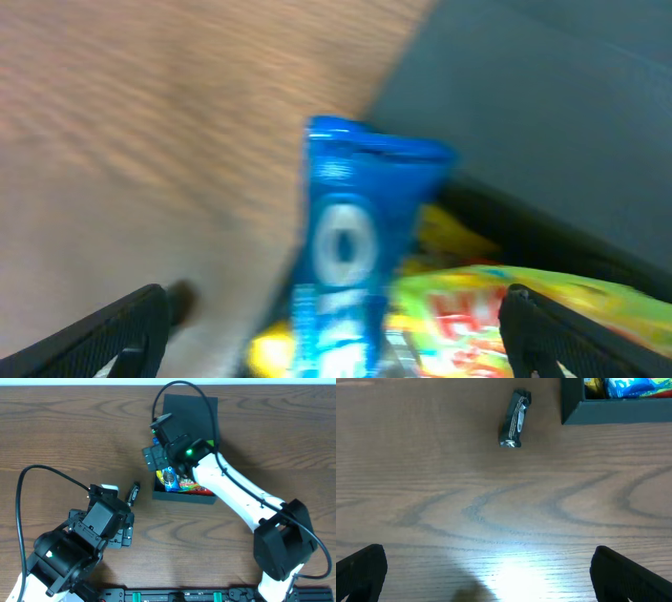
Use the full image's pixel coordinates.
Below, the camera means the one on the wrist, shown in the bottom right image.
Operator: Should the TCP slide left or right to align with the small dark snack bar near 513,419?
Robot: right
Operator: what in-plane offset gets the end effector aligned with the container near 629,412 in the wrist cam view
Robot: 16.8 centimeters to the right; 2.8 centimeters up
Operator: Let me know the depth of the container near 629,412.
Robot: 26.0 centimeters
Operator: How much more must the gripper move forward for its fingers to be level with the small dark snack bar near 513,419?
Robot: 23.4 centimeters
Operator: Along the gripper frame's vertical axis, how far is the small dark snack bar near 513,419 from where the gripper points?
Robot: 1.1 centimeters up
